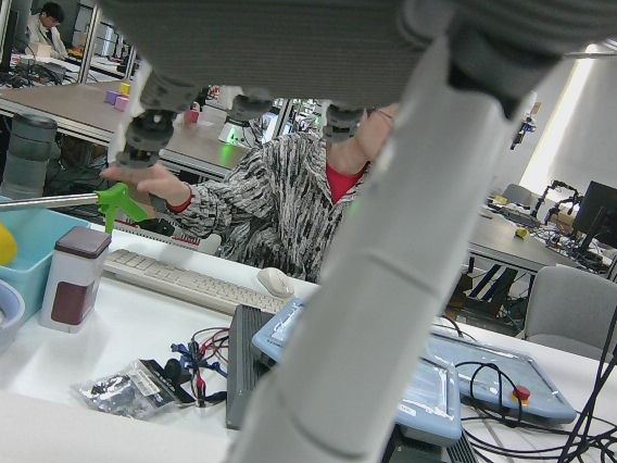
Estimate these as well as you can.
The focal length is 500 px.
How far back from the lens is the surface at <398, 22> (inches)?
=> 3.2
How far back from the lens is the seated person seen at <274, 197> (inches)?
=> 47.5
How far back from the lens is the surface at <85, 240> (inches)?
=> 28.1
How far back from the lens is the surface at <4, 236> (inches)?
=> 30.0
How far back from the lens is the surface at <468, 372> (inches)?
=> 37.5
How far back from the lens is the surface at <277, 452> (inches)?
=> 2.5
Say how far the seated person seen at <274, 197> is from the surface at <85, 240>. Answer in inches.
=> 21.9
